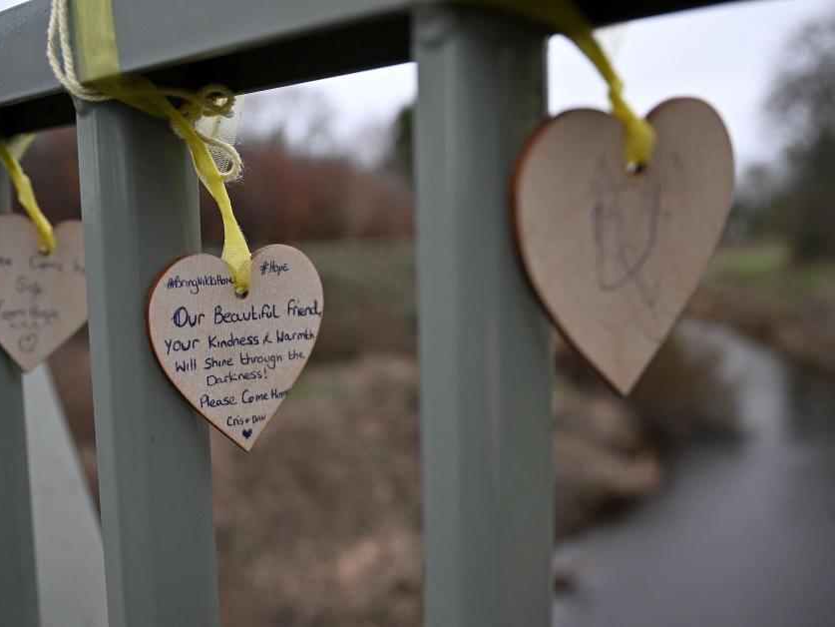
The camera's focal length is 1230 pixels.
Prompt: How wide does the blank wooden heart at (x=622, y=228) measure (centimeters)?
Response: 8.6 centimetres

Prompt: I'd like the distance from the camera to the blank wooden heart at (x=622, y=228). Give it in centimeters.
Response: Roughly 39.8 centimetres from the viewpoint.

